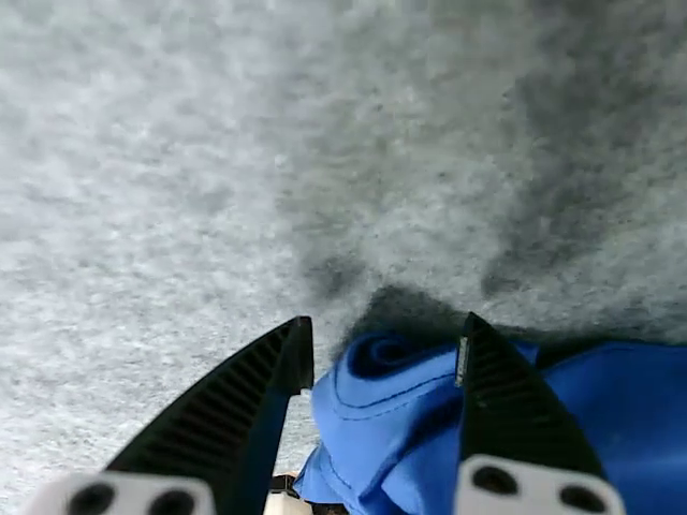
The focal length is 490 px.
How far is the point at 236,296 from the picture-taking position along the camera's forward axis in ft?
0.439

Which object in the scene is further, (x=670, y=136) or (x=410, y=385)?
(x=410, y=385)

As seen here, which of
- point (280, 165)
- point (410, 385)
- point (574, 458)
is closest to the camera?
point (574, 458)

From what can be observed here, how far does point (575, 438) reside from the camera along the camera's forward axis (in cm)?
8.5

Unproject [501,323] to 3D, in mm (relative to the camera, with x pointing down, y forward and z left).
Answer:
(21, 148, -52)

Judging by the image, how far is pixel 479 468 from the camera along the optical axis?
7.7 centimetres

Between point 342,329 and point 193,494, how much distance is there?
0.081 m

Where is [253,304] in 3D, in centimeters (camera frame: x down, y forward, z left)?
(1.4, 13.7, 2.1)

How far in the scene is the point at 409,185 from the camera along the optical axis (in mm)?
107

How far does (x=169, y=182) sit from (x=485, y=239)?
0.076 meters

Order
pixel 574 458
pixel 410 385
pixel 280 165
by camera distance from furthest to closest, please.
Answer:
pixel 410 385, pixel 280 165, pixel 574 458

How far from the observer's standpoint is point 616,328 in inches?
6.01

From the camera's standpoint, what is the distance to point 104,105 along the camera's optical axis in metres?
0.091

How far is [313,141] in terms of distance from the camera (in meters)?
0.098

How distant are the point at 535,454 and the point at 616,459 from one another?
69 millimetres

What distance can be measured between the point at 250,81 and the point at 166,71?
0.015 meters

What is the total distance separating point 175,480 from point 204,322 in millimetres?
71

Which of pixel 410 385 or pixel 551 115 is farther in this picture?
pixel 410 385

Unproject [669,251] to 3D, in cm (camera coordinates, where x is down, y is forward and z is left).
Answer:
(0.0, 12.7, -8.8)

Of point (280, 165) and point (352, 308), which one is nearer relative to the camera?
point (280, 165)

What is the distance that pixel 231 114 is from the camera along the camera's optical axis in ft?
0.304

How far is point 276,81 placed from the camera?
0.088 metres

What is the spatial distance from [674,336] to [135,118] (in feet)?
0.559
